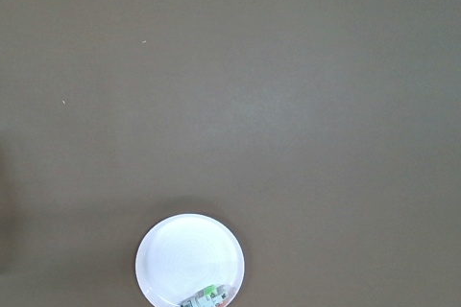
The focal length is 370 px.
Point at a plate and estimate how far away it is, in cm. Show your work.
Location: (189, 252)
Edge pixels: (135, 266), (243, 266)
Size in pixels = 243 − 135 = 108 px
Real size ≈ 18.3 cm
Depth = focal length × real size ÷ size in pixels = 370 × 18.3 ÷ 108 = 62.7 cm
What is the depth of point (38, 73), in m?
0.616
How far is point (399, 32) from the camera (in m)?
0.596
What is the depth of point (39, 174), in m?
0.634
